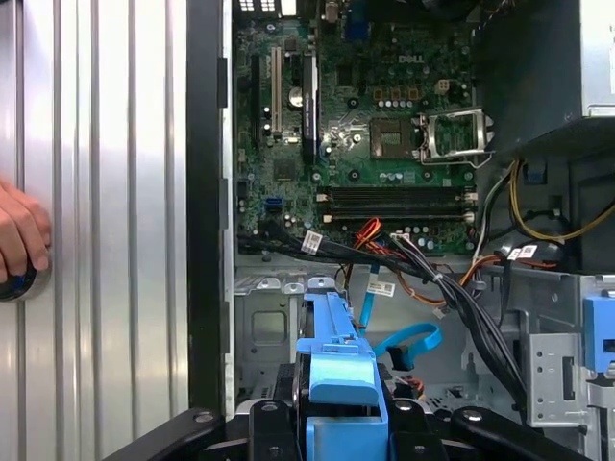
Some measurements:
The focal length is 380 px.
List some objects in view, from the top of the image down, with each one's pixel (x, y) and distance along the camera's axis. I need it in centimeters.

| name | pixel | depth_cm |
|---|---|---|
| green motherboard | [372, 86] | 39.3 |
| yellow cable | [517, 164] | 38.0 |
| black cable bundle | [492, 348] | 28.4 |

